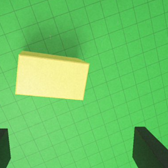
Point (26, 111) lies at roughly 25 centimeters from the camera.
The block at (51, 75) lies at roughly 19 centimeters from the camera.
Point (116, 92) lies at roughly 29 centimeters from the camera.
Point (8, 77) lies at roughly 24 centimeters from the camera.
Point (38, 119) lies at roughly 26 centimeters from the camera.
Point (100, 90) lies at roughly 28 centimeters from the camera.
